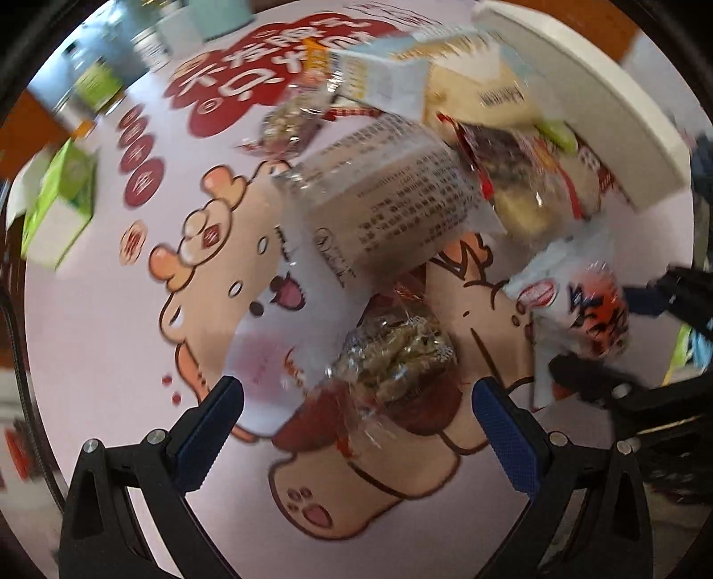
[INFO] Euclidean distance point <290, 484> to point <356, 215> (inches): 5.9
[INFO] camera-to-point <324, 420> distance (inches): 5.5
[INFO] point <183, 289> camera range (inches): 6.2
